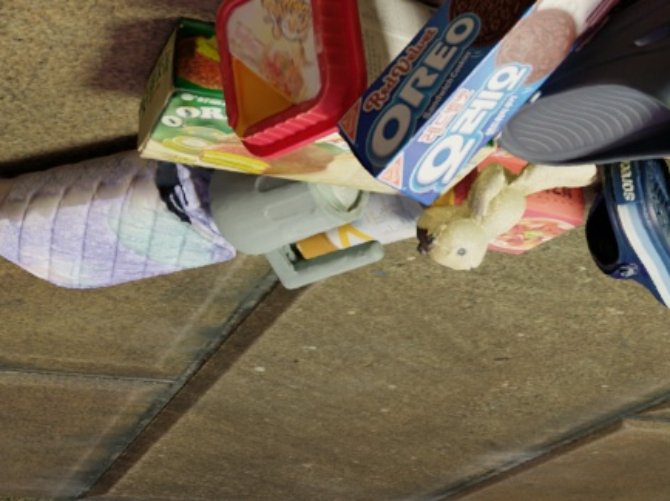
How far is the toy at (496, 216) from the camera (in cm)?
111.6
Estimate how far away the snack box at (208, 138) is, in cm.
103.3
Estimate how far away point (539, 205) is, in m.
1.202
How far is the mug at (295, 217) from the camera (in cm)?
114.7
